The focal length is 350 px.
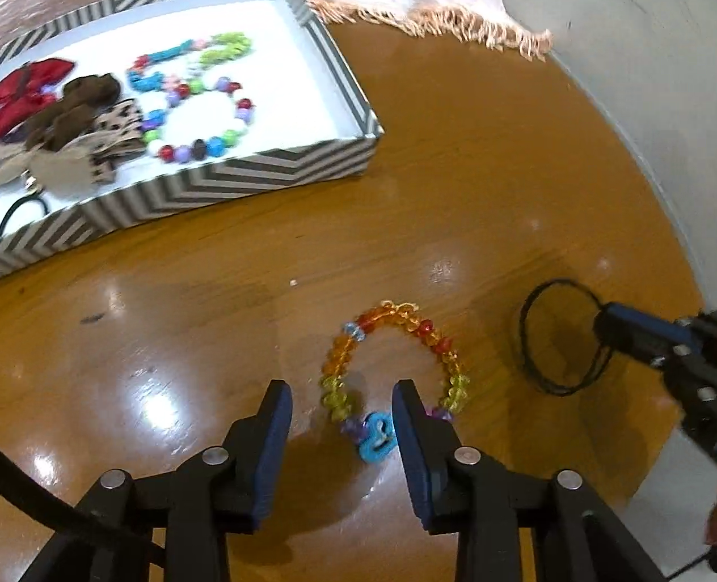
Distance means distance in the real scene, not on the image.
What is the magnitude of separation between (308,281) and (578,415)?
183mm

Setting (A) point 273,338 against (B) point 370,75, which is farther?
(B) point 370,75

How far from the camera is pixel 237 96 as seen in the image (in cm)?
18.1

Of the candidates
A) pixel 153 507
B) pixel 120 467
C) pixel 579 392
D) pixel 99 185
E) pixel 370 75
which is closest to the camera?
pixel 153 507

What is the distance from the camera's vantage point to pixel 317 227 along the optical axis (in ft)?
0.569

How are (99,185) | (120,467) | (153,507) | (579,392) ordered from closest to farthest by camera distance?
(153,507) < (120,467) < (99,185) < (579,392)

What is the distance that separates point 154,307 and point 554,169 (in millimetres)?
300

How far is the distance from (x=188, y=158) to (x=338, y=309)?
0.375ft

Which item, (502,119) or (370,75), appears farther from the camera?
(502,119)

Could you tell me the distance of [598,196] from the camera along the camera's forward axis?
255 mm

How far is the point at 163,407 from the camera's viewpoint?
0.421 feet

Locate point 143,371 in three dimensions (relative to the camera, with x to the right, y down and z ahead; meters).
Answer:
(-0.095, 0.035, 0.131)

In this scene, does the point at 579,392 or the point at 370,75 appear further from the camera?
the point at 370,75

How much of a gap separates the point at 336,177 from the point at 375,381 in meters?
0.108

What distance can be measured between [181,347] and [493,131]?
0.259m

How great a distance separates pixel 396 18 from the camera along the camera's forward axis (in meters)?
0.267

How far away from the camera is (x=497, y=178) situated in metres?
0.221

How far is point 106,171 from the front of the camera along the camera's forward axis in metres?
0.137

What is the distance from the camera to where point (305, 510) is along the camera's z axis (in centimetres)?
12.9

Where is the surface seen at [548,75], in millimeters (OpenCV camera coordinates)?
(235, -266, 320)

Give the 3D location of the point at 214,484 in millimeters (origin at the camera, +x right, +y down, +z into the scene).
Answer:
(-32, 44, 66)

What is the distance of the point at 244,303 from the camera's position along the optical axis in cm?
15.2

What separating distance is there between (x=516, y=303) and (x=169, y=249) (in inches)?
7.50
